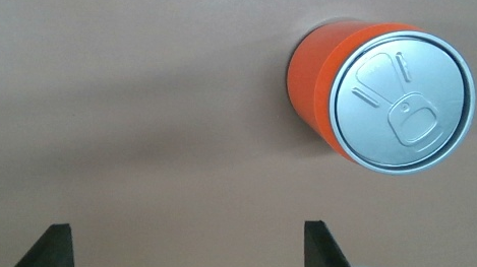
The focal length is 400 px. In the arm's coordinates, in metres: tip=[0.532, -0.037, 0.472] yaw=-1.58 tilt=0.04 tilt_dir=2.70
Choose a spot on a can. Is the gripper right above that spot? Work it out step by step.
Can: at (385, 90)
Where the gripper would land: (210, 76)
Error right in the image ≈ 0.198 m
Error up in the image ≈ 0.009 m, after correcting for the viewing angle (in raw pixels, the point is below the landing spot)
Image right, in the arm's axes = (cos(yaw), sin(yaw)) = (cos(-1.58), sin(-1.58)) = (-0.009, -1.000)
Image up, in the arm's axes = (-sin(yaw), cos(yaw)) = (1.000, -0.009)
Move = error right * image right + error up * image up = 0.198 * (-0.009, -1.000) + 0.009 * (1.000, -0.009) = (0.007, -0.198) m
Goal = tip + move = (0.532, -0.037) + (0.007, -0.198) = (0.539, -0.235) m
Distance to move = sqrt(0.007^2 + (-0.198)^2) = 0.198 m
Lined up (within 0.02 m)? 0.198 >= 0.02, so no
